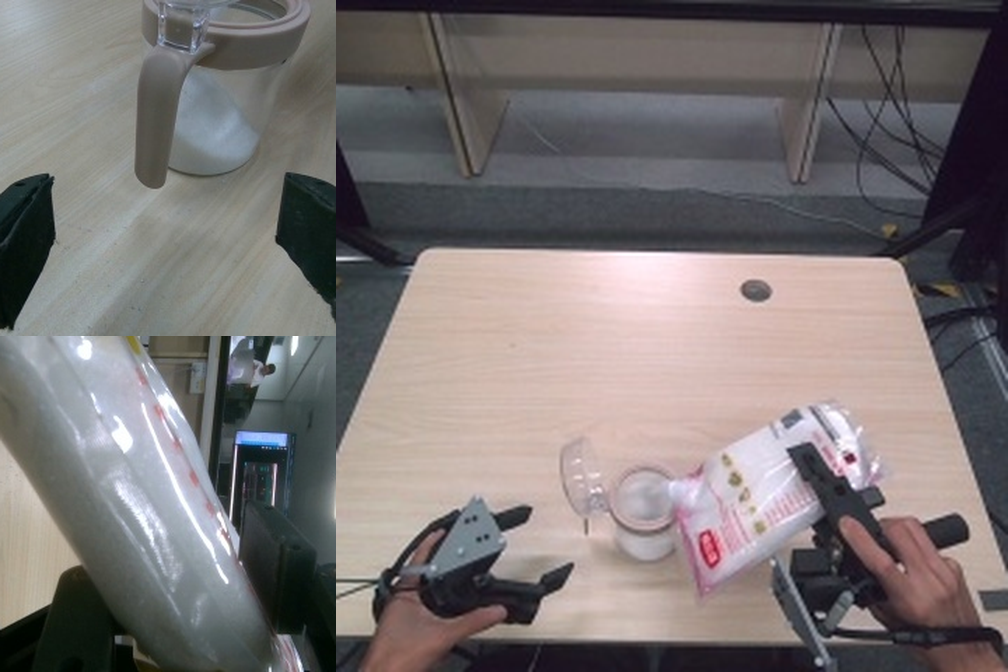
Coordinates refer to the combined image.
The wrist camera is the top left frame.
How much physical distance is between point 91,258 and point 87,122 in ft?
0.356

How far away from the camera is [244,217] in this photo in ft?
0.591

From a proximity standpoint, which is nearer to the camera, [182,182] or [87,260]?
[87,260]

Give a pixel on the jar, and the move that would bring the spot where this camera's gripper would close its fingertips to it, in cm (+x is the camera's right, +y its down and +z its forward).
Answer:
(224, 84), offset (2.6, -4.6, 3.3)

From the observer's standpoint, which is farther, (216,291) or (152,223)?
(152,223)

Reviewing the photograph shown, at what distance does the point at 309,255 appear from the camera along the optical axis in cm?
8.3

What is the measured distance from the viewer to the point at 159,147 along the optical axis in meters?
0.139

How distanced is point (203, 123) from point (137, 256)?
0.079 metres

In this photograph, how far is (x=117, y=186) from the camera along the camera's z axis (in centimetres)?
18.6

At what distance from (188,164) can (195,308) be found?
82 millimetres

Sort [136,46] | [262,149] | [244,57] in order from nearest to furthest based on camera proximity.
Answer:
[244,57] < [262,149] < [136,46]

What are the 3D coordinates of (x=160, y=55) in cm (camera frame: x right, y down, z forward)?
(-0.3, -4.4, 11.9)

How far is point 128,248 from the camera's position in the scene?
16.0cm

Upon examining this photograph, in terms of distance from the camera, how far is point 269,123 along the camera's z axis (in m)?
0.236

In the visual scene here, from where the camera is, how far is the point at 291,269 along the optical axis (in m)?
0.162

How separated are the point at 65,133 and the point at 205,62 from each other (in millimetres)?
122

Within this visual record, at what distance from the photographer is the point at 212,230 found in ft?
0.567

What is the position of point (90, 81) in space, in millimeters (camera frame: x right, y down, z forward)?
(-68, -75, 258)
